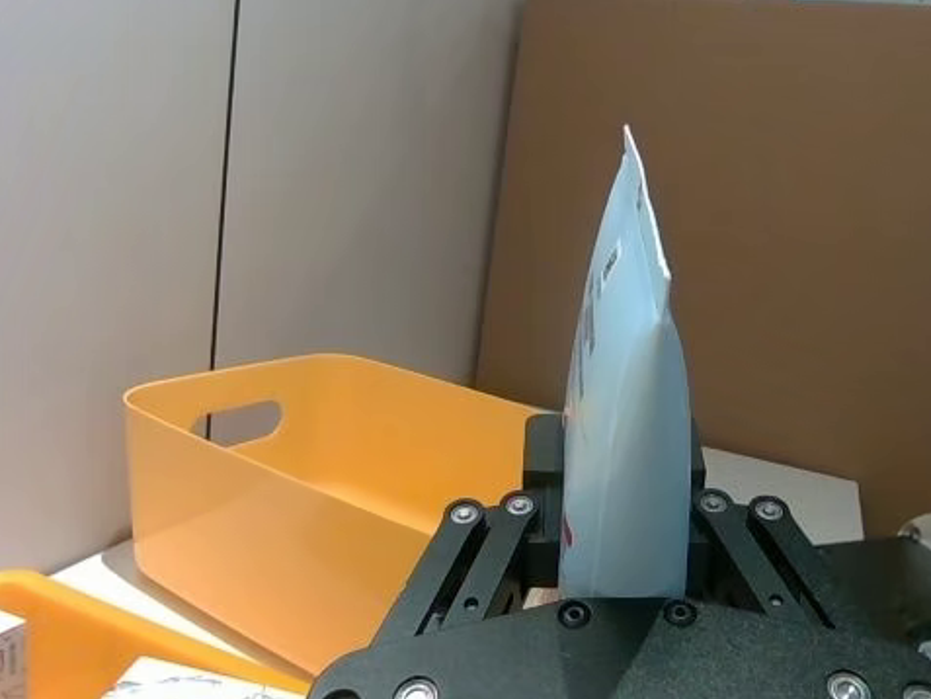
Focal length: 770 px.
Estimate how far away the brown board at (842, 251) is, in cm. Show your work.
Real size: about 50.9 cm
Edges: (828, 470), (858, 5)
Size in the image = sqrt((858 - 828)^2 + (470 - 5)^2) = 466 px
Distance from the camera = focal length * real size / size in the image = 770 * 50.9 / 466 = 84.1 cm
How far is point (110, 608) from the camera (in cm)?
33.6
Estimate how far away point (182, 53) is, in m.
0.495
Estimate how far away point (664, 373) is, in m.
0.129
